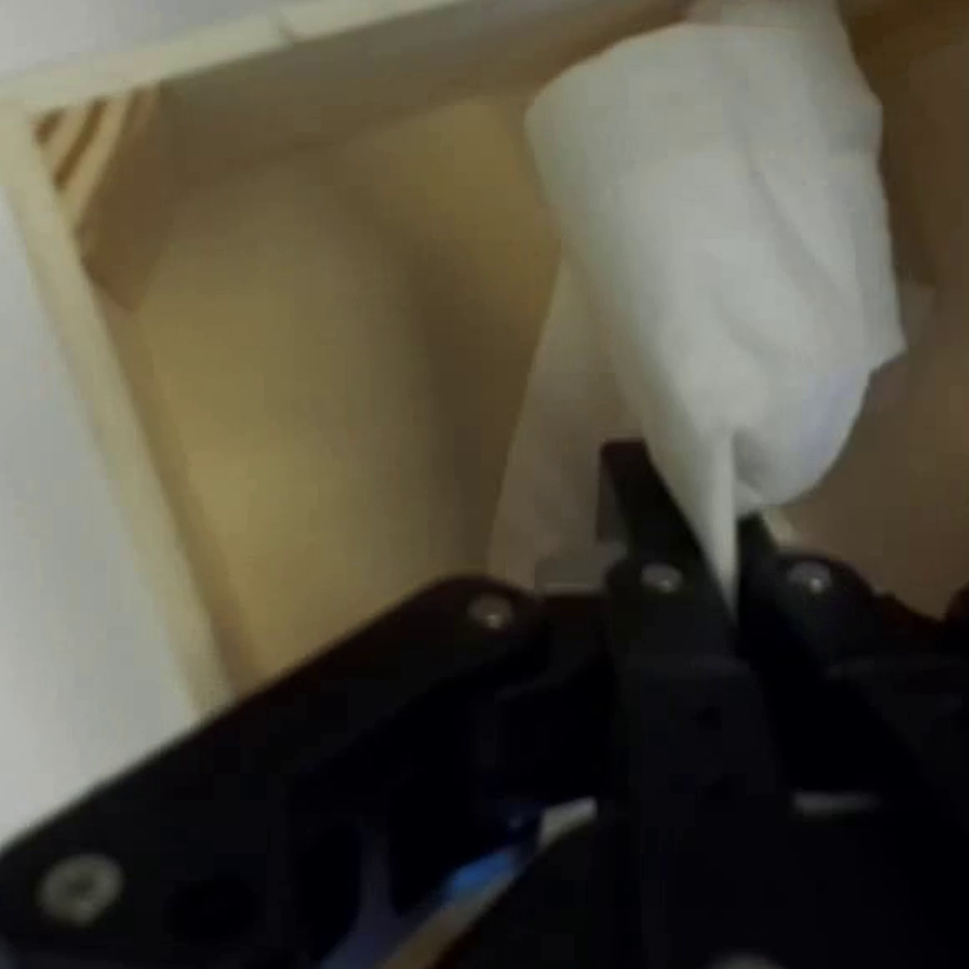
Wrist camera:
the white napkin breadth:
3.7 cm
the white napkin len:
5.6 cm
